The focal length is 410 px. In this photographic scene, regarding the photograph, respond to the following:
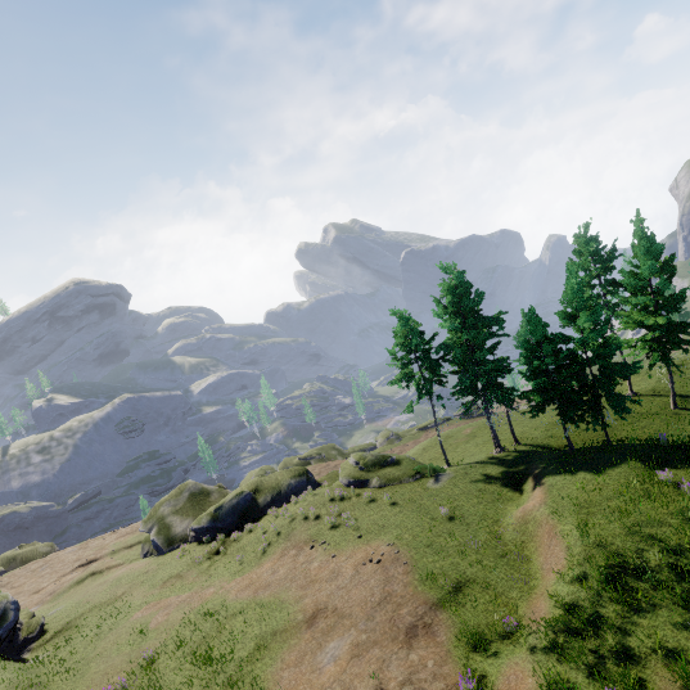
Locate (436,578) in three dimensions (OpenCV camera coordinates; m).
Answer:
(4.20, 10.86, 18.78)

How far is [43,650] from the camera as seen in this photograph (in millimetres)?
30315

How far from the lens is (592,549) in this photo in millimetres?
15532

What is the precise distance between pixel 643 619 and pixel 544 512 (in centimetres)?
673

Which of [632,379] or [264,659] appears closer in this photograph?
[264,659]

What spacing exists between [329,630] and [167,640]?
1065 cm

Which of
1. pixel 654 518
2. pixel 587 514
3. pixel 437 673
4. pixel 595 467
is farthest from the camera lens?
pixel 595 467

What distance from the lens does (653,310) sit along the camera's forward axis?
27.3 m

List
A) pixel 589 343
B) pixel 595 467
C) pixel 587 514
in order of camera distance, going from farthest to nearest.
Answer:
pixel 589 343 → pixel 595 467 → pixel 587 514

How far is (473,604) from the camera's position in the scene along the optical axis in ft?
55.6

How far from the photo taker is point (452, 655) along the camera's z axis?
48.0 feet

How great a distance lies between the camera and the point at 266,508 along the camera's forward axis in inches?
1371

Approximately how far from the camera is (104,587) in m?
36.4

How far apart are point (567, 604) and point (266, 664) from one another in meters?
12.5

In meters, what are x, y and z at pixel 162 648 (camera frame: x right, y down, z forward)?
(-9.89, 16.53, 22.05)

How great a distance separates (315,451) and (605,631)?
54045 mm

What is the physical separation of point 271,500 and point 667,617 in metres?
28.2

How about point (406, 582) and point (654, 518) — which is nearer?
point (654, 518)

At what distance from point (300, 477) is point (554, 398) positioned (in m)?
21.4

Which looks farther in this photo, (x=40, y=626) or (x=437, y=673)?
(x=40, y=626)

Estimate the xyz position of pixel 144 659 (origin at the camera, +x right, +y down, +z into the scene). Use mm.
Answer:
(-9972, 15744, 20232)

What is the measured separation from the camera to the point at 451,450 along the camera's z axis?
35.0 m

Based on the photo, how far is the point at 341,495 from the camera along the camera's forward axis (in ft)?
96.5
